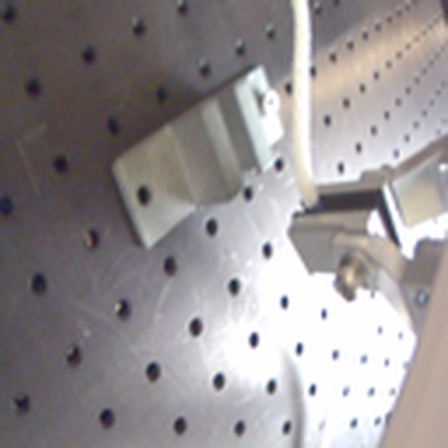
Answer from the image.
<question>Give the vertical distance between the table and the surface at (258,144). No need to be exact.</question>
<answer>0.03m</answer>
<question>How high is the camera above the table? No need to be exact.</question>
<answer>0.14m</answer>
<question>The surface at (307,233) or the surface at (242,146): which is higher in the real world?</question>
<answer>the surface at (307,233)</answer>
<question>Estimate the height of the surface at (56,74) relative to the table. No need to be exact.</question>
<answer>0.00m</answer>
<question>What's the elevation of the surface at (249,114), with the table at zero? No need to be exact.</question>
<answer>0.03m</answer>
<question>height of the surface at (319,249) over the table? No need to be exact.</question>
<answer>0.05m</answer>
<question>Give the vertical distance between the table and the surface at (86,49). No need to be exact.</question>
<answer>0.00m</answer>
